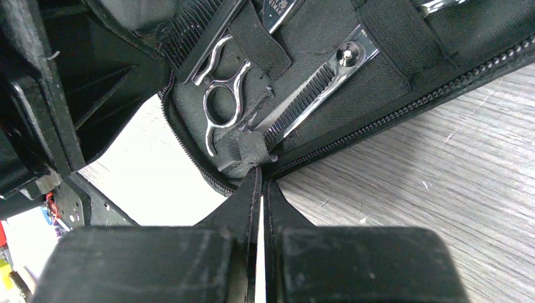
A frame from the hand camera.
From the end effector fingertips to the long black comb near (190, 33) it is 8.7 cm.
